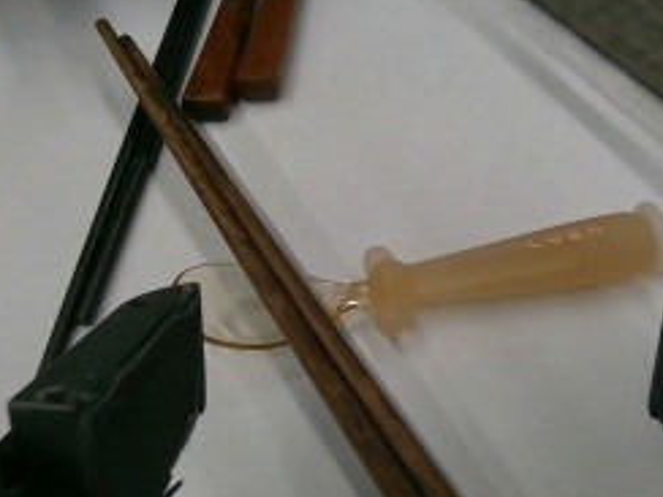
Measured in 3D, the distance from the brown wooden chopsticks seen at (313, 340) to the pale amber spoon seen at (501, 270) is 2 inches.
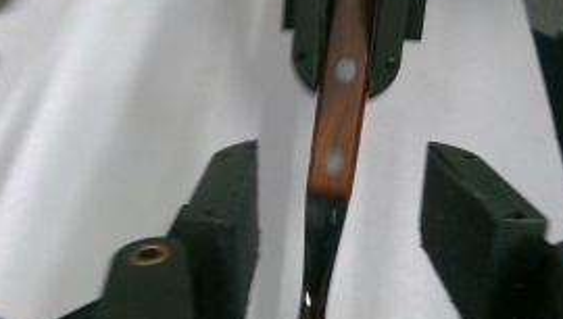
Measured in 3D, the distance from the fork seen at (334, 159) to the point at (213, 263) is 2 inches.
